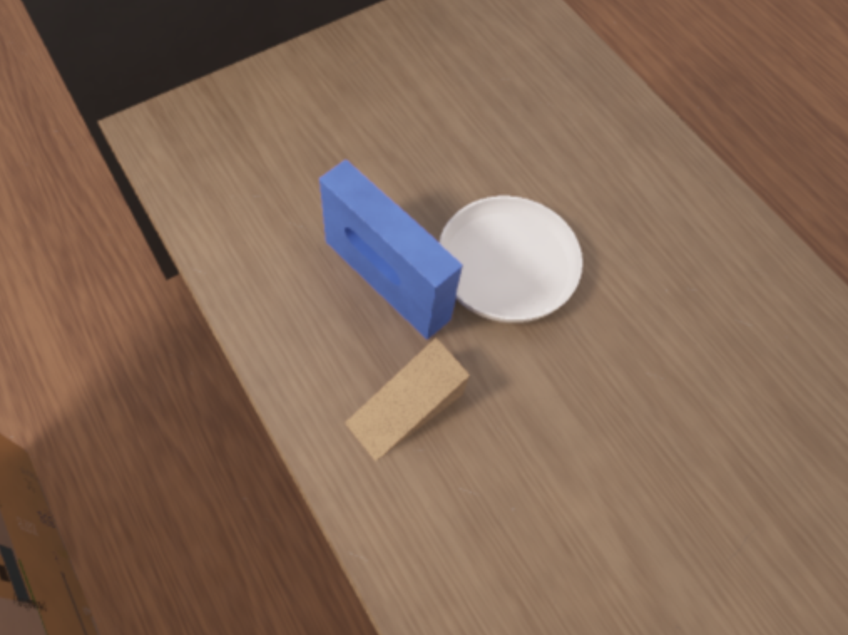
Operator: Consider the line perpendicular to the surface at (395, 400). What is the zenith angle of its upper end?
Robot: 25°
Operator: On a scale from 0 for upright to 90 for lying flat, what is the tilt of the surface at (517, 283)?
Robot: 90°
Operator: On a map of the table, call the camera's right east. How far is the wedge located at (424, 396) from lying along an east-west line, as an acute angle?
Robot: 40°
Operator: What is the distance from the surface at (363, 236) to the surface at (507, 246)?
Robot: 15.3 centimetres
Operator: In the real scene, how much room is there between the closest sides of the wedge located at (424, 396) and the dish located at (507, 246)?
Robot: 5.2 centimetres
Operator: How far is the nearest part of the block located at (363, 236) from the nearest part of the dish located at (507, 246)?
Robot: 1.2 centimetres
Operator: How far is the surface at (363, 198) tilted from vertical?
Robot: 90°
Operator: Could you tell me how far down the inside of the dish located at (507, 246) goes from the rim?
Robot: 1.6 centimetres
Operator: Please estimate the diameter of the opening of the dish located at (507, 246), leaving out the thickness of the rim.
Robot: 12.4 centimetres
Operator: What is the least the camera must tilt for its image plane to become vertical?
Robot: 63°
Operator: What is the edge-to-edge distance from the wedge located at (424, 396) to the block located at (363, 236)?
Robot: 1.8 centimetres
